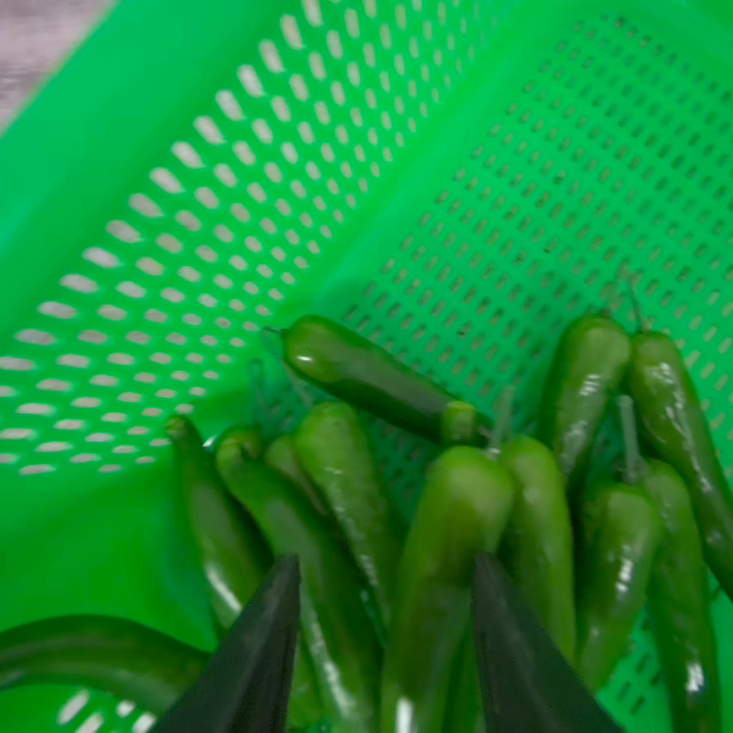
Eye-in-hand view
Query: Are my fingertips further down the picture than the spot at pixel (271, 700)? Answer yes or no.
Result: no
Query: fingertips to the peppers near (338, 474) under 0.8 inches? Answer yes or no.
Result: no
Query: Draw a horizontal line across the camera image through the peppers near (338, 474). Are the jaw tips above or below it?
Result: below
